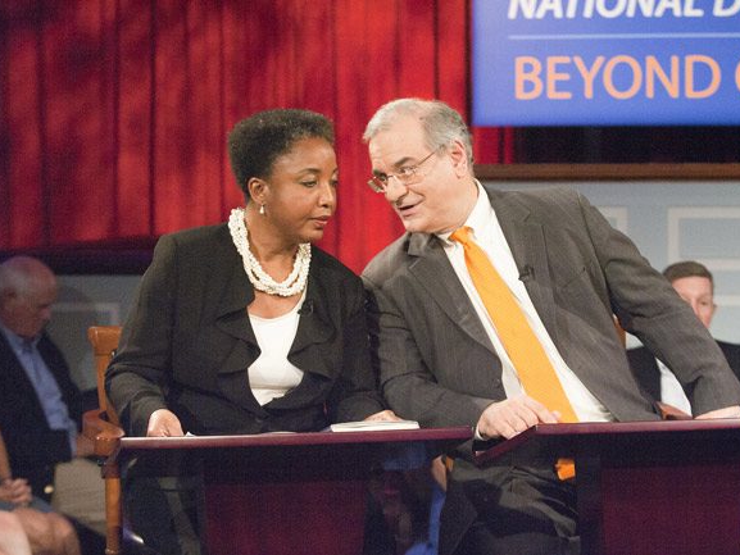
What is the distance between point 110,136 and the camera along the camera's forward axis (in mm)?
10703

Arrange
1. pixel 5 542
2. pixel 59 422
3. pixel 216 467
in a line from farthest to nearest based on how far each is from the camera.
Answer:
1. pixel 59 422
2. pixel 5 542
3. pixel 216 467

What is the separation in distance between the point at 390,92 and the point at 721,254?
1.68 meters

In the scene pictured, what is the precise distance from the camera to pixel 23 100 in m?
10.8

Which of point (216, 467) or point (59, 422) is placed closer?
point (216, 467)

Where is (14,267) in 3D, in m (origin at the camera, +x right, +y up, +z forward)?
(-1.32, 0.04, 9.53)

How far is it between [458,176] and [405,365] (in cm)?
50

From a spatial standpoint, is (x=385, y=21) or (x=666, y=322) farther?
(x=385, y=21)

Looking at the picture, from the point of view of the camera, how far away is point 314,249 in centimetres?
632

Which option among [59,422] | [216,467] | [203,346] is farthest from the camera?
[59,422]

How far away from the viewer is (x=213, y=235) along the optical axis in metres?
6.06

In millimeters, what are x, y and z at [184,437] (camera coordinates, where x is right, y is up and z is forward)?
(-305, -263, 4195)

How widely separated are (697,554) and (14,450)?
4572 mm

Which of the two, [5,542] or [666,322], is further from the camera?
[5,542]

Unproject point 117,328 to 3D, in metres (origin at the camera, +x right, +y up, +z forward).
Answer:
(-0.69, -0.14, 6.95)

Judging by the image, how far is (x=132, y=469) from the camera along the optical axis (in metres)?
4.48

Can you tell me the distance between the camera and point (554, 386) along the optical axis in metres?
5.75

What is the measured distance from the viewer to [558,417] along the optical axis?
5.30 meters

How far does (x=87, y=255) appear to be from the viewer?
1016 cm

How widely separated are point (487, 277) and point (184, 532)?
112 centimetres

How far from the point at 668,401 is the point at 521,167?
3.80 feet

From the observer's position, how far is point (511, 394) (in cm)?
584

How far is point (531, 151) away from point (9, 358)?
269cm
